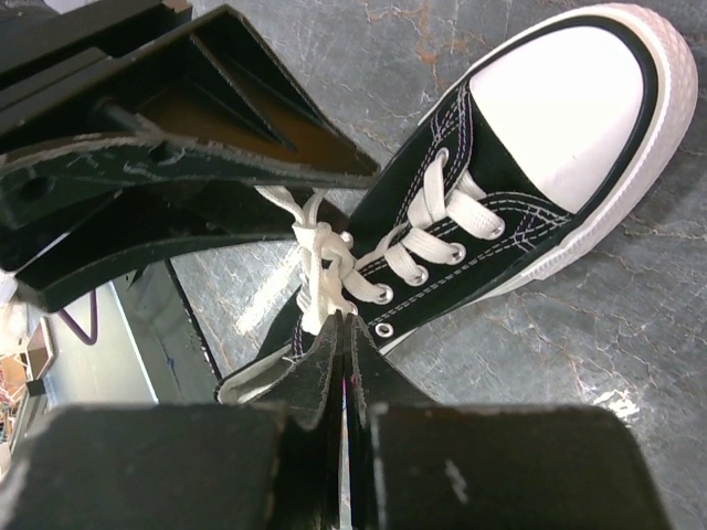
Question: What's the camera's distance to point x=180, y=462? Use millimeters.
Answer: 32 mm

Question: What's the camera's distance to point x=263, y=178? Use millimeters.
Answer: 143 mm

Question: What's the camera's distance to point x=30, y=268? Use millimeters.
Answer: 141 mm

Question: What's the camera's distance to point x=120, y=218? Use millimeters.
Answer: 158 mm

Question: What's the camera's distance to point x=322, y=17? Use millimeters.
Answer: 270 mm

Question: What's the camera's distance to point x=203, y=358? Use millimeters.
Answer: 392 mm

